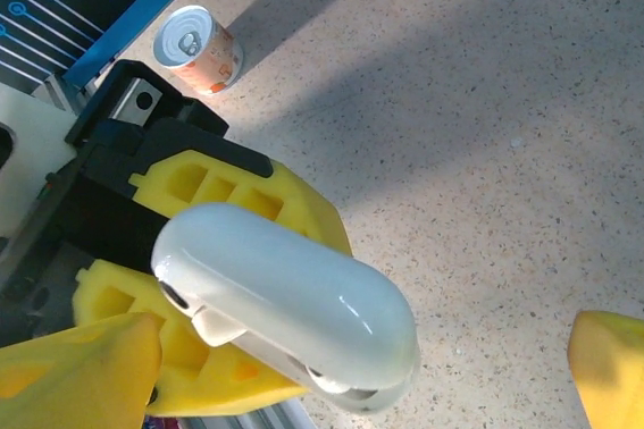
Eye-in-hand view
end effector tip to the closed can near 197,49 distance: 16.9 inches
